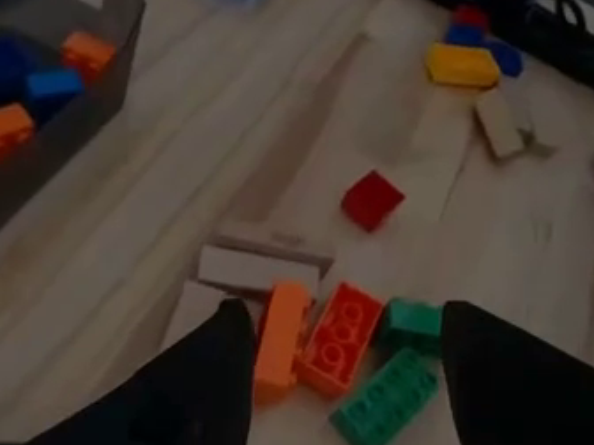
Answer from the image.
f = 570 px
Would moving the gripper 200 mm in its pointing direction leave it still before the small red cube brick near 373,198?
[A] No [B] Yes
B

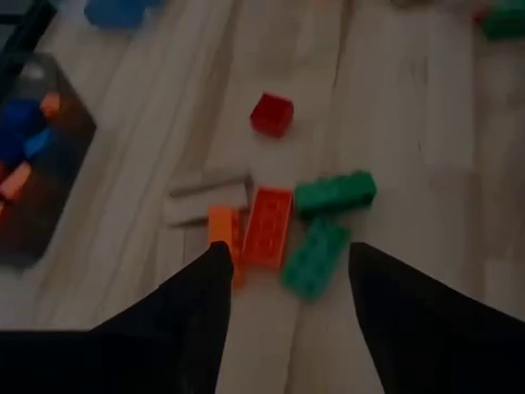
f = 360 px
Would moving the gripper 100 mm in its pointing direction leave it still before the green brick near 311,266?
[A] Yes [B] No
A

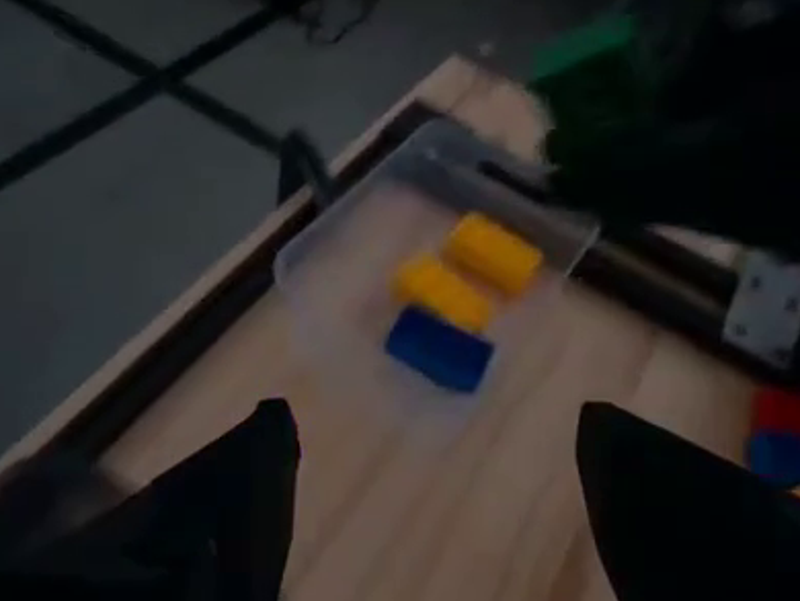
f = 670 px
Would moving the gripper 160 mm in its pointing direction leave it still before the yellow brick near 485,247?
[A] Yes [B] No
A

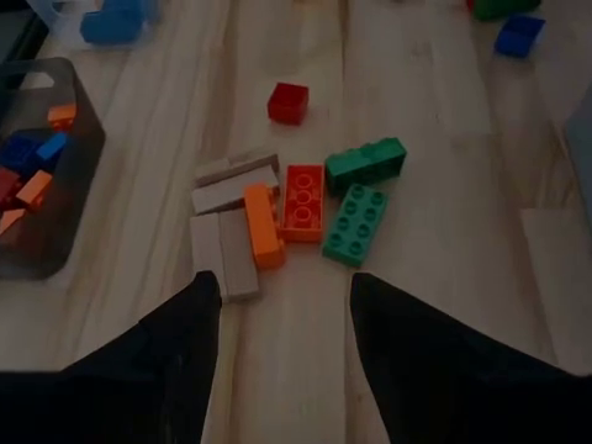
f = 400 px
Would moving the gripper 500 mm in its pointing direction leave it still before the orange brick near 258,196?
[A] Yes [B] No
B

